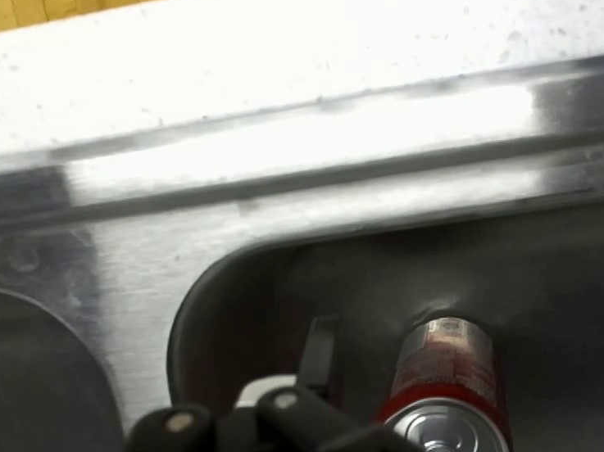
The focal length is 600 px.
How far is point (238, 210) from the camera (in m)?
0.201
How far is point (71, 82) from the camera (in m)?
0.197
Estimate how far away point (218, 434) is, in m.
0.111
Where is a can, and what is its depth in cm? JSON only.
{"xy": [444, 405], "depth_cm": 23.1}
